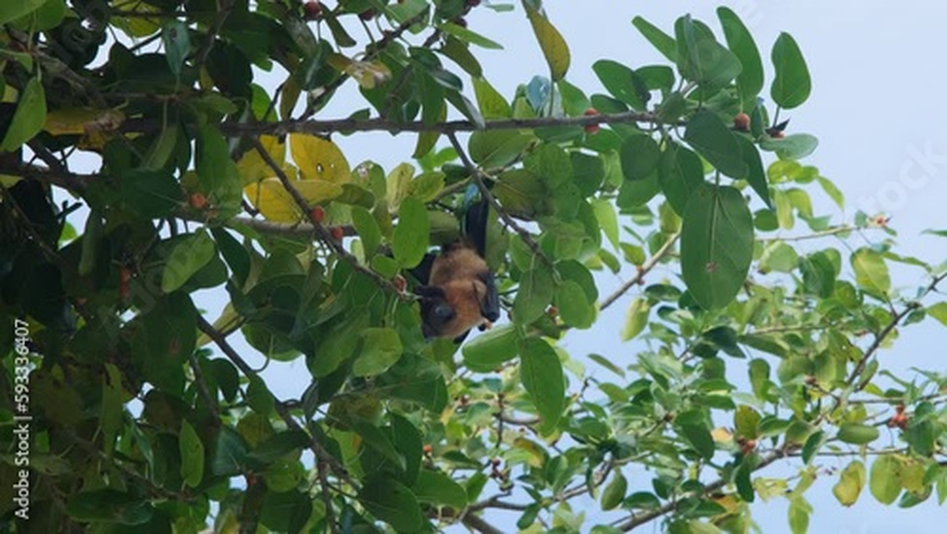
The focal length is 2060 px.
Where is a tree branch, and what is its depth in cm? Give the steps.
Position in the image: (393, 124)
Opposite edges: (124, 131), (658, 120)
Span in the image = sqrt((658 - 124)**2 + (131 - 120)**2) = 534 px
Physical span ~ 72.4 cm
Depth = focal length * physical span / span in the image = 2060 * 72.4 / 534 = 279.3 cm
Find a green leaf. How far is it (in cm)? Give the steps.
Position in the image: (716, 245)
Opposite edges: (713, 307), (718, 186)
Span in the image = sqrt((718 - 713)**2 + (307 - 186)**2) = 121 px
Physical span ~ 15.9 cm
Depth = focal length * physical span / span in the image = 2060 * 15.9 / 121 = 270.7 cm
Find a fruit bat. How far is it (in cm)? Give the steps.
Position in the image: (459, 283)
Opposite edges: (446, 336), (480, 201)
Span in the image = sqrt((480 - 446)**2 + (336 - 201)**2) = 139 px
Physical span ~ 21.3 cm
Depth = focal length * physical span / span in the image = 2060 * 21.3 / 139 = 315.7 cm
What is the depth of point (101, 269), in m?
2.728
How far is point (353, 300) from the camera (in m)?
2.755
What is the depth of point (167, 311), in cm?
274.8
